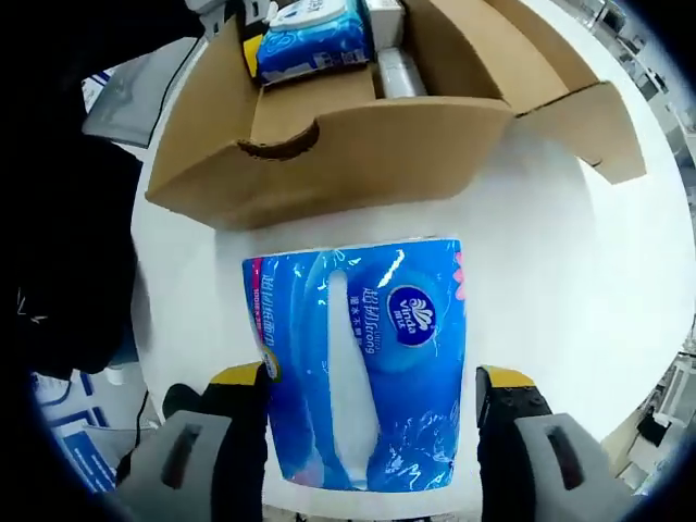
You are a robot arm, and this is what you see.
**Question:** depth of the surface at 458,282
I need it in metres.
**Answer:** About 0.08 m

**Question:** Between the surface at 434,300 and the surface at 486,297, what's closest to the camera?
**Answer:** The surface at 434,300

**Question:** is the camera less than 0.1 m away from the surface at 258,169
Reply YES or NO.
**Answer:** YES

**Question:** What is the direct line distance between the surface at 543,149 and the surface at 434,300, in metres?
**Answer:** About 0.18 m

**Question:** How far does the surface at 310,128 lie from the point of view of this shot, in metres?
**Answer:** About 0.06 m

